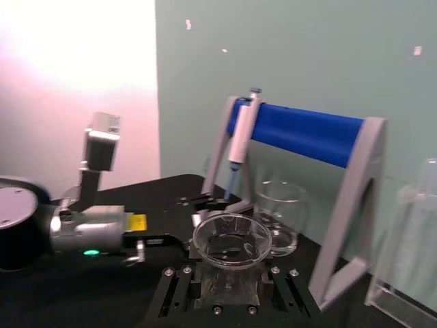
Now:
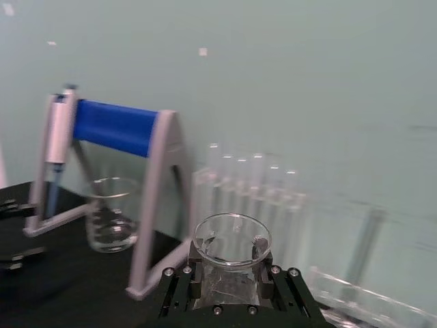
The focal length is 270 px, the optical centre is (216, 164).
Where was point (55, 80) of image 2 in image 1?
[223, 85]
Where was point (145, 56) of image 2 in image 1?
[332, 59]
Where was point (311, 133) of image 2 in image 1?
out of view
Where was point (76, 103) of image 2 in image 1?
[258, 106]
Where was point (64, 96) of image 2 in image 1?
[250, 99]
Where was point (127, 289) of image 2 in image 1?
hidden
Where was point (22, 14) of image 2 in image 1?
[202, 27]
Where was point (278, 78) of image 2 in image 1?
out of view
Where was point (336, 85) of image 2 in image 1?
out of view
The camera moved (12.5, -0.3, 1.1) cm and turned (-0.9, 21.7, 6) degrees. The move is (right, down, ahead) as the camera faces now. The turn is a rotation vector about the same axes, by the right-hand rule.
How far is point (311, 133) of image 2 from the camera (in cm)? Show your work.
Same point in image 1: out of view, so can't triangulate
Depth by eye ≈ 36.4 cm
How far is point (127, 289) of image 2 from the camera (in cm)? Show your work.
Same point in image 1: hidden, so can't triangulate
Depth by eye ≈ 40.3 cm
